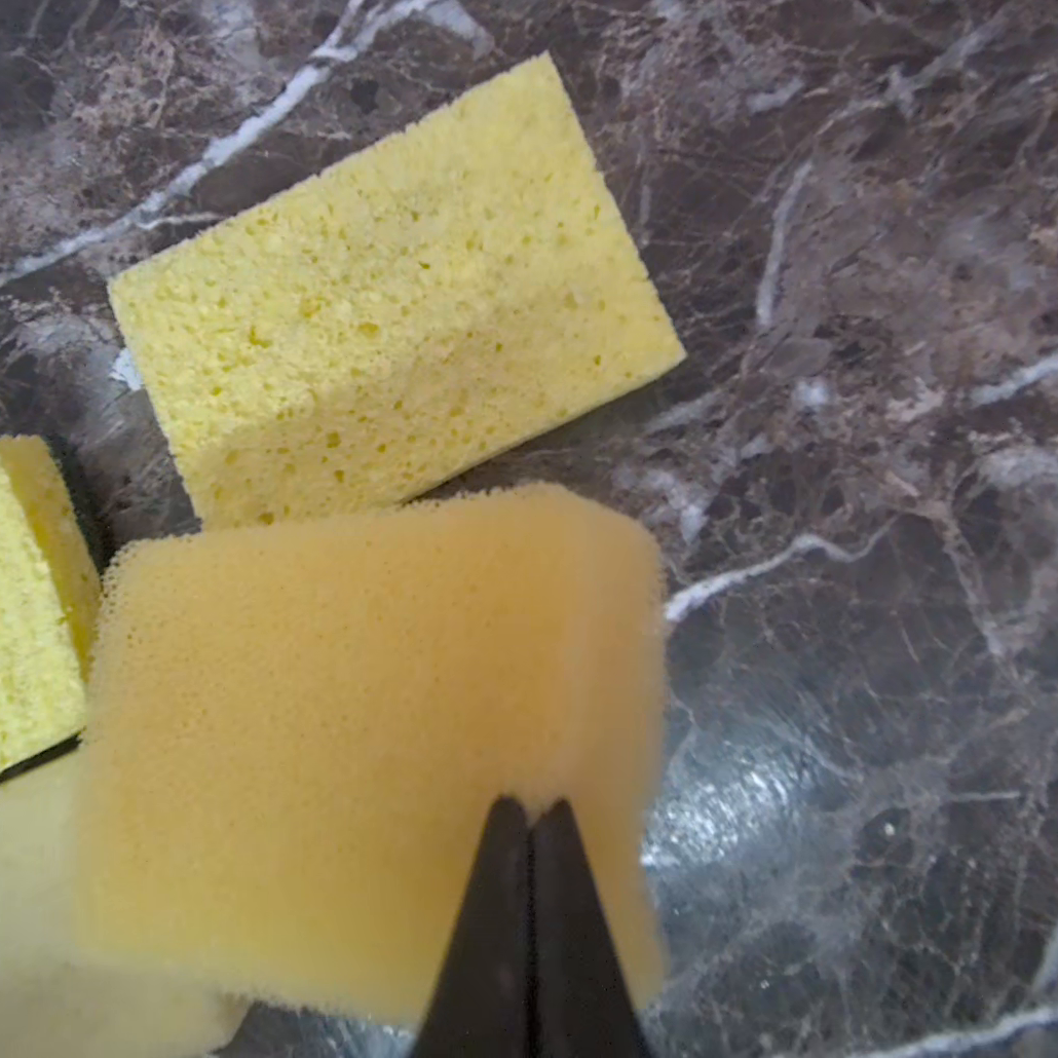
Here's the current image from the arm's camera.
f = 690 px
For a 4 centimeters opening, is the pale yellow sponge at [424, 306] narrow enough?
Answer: no
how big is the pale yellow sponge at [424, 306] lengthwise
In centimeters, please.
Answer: 12.2 centimeters
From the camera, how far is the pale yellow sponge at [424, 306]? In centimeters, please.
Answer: 16.9 centimeters
